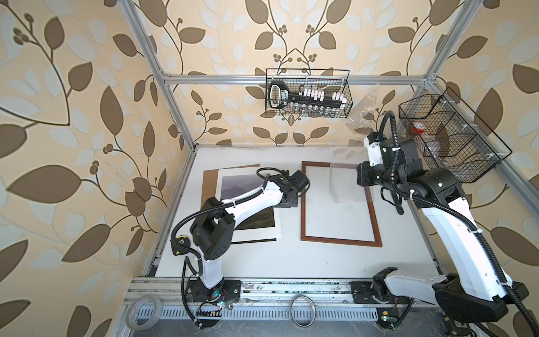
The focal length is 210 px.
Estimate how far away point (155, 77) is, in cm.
91.1
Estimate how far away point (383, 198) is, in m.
0.56
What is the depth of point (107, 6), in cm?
66.5
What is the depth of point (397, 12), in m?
0.76
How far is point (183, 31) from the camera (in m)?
0.80
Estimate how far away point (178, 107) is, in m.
1.06
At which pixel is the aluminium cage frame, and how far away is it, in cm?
(424, 82), 92.9 cm
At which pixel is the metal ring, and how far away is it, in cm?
(312, 300), 74.8 cm
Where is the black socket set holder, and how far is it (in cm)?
(280, 96), 86.4 cm
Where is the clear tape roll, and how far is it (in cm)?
(143, 312), 71.9 cm
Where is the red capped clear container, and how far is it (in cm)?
(418, 126), 89.4 cm
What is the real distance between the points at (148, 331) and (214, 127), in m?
0.91
